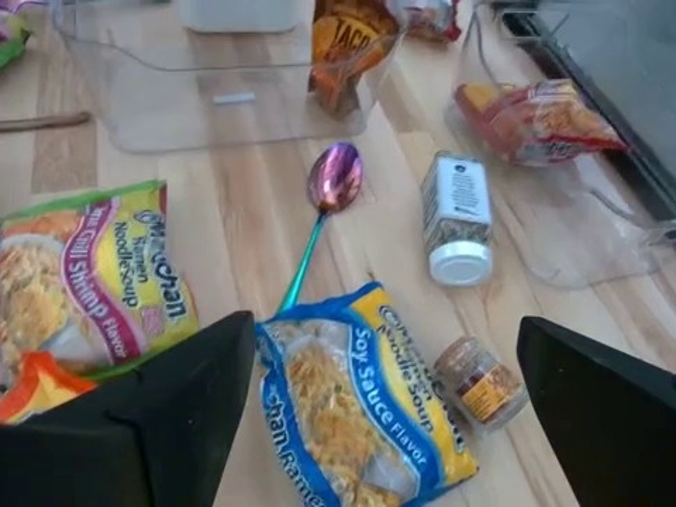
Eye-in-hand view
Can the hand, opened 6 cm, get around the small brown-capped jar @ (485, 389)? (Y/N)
Y
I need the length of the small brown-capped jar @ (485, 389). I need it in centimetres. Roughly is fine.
6 cm
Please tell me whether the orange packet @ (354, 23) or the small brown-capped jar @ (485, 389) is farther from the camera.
The orange packet
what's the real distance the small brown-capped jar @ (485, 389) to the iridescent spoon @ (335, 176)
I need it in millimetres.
196 mm
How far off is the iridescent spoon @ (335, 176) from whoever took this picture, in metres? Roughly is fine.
0.37 m
